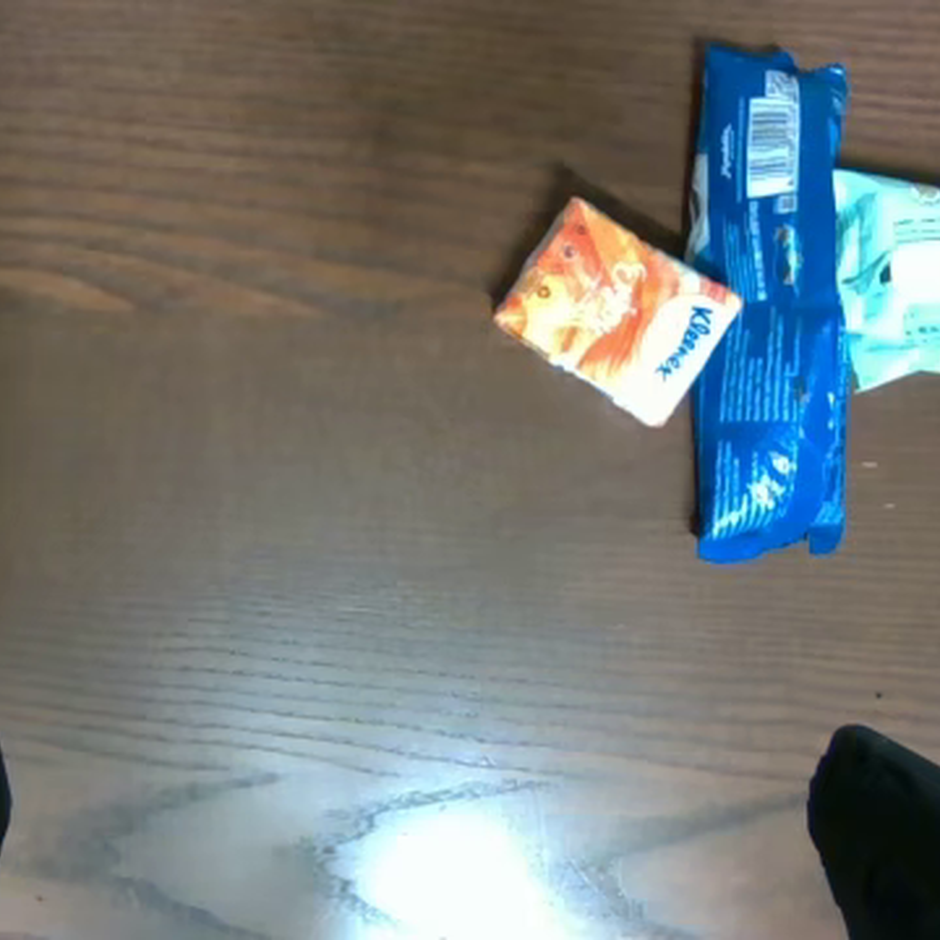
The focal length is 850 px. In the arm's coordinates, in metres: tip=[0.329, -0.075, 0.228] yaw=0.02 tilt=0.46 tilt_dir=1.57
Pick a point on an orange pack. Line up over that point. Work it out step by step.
Orange pack: pixel (625, 317)
Where the gripper would land: (393, 564)
Offset right in the picture ≈ 0.080 m
Offset up in the picture ≈ 0.090 m
Picture right, in the arm's axes = (cos(yaw), sin(yaw)) = (cos(0.02), sin(0.02)) = (1.000, 0.020)
Picture up, in the arm's axes = (-sin(yaw), cos(yaw)) = (-0.020, 1.000)
Move = offset right × picture right + offset up × picture up = 0.080 × (1.000, 0.020) + 0.090 × (-0.020, 1.000) = (0.078, 0.092) m
Target = tip + move = (0.329, -0.075) + (0.078, 0.092) = (0.407, 0.017) m
Length of the move = √(0.078² + 0.092²) = 0.121 m
Already lined up (within 0.02 m)? 0.121 ≥ 0.02, so no
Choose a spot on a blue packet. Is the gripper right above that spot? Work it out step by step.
Blue packet: pixel (771, 392)
Where the gripper would land: (393, 564)
Offset right in the picture ≈ 0.131 m
Offset up in the picture ≈ 0.064 m
Picture right, in the arm's axes = (cos(yaw), sin(yaw)) = (cos(0.02), sin(0.02)) = (1.000, 0.020)
Picture up, in the arm's axes = (-sin(yaw), cos(yaw)) = (-0.020, 1.000)
Move = offset right × picture right + offset up × picture up = 0.131 × (1.000, 0.020) + 0.064 × (-0.020, 1.000) = (0.130, 0.067) m
Target = tip + move = (0.329, -0.075) + (0.130, 0.067) = (0.459, -0.008) m
Length of the move = √(0.130² + 0.067²) = 0.146 m
Lined up (within 0.02 m)? 0.146 ≥ 0.02, so no
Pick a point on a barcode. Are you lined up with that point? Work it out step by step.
Barcode: pixel (771, 121)
Where the gripper would land: (393, 564)
Offset right in the picture ≈ 0.130 m
Offset up in the picture ≈ 0.160 m
Picture right, in the arm's axes = (cos(yaw), sin(yaw)) = (cos(0.02), sin(0.02)) = (1.000, 0.020)
Picture up, in the arm's axes = (-sin(yaw), cos(yaw)) = (-0.020, 1.000)
Move = offset right × picture right + offset up × picture up = 0.130 × (1.000, 0.020) + 0.160 × (-0.020, 1.000) = (0.127, 0.163) m
Target = tip + move = (0.329, -0.075) + (0.127, 0.163) = (0.456, 0.088) m
Length of the move = √(0.127² + 0.163²) = 0.207 m
Lined up (within 0.02 m)? 0.207 ≥ 0.02, so no
